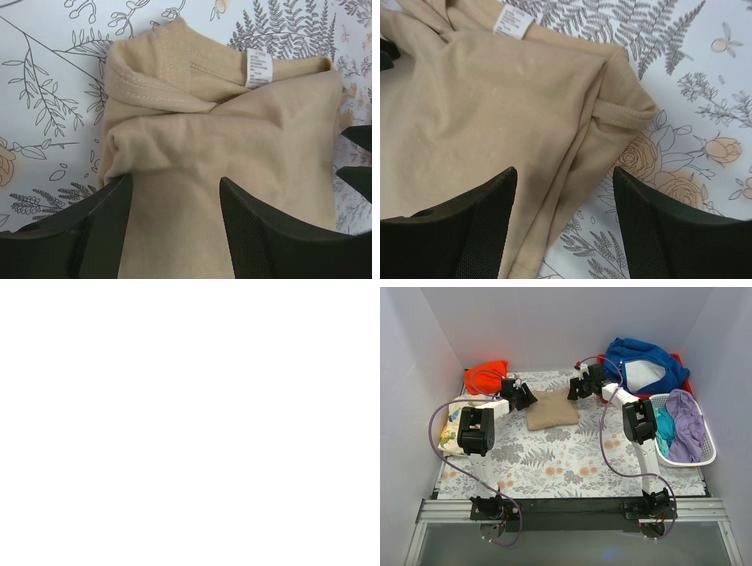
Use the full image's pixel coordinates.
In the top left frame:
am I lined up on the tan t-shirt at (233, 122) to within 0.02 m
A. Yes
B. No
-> B.
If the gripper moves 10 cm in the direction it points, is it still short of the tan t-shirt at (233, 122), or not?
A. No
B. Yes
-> A.
